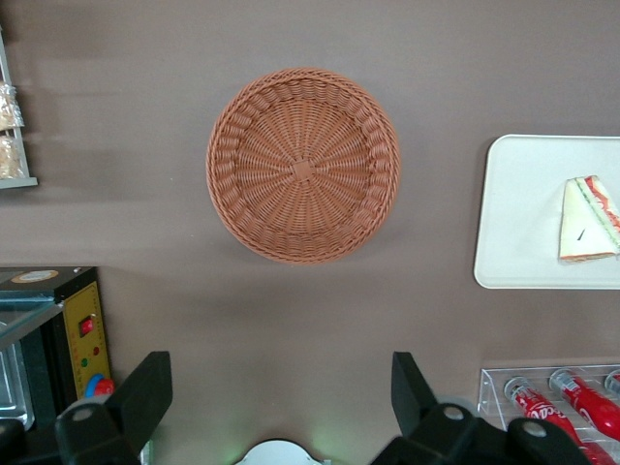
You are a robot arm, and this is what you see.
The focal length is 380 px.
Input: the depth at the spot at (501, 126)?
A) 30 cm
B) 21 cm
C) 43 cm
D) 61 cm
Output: D) 61 cm
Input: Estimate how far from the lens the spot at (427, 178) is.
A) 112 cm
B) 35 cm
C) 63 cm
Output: C) 63 cm
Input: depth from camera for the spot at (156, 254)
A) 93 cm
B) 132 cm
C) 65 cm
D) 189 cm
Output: C) 65 cm
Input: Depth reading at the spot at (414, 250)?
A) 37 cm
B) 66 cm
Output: B) 66 cm
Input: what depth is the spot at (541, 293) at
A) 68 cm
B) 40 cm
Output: A) 68 cm
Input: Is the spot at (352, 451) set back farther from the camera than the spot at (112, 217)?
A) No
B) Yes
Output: B) Yes
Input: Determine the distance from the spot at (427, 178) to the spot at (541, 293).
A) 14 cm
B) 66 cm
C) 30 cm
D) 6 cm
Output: C) 30 cm
